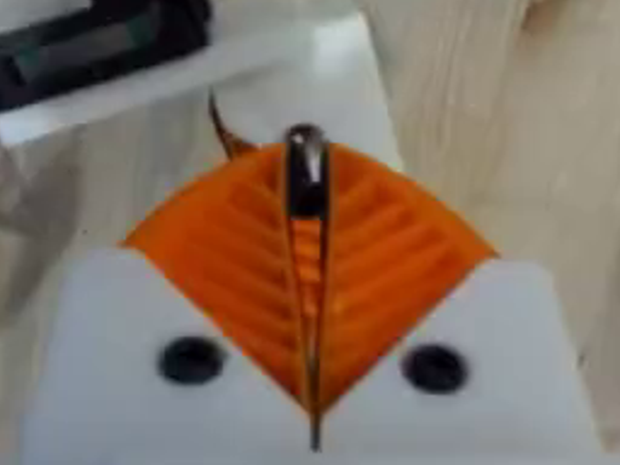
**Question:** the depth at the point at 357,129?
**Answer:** Looks like 21.4 centimeters.

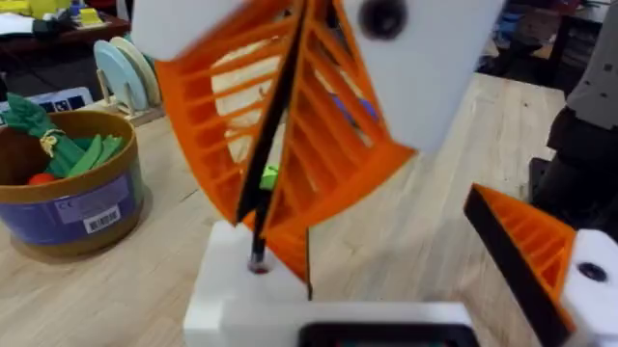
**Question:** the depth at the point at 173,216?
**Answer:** Looks like 40.2 centimeters.

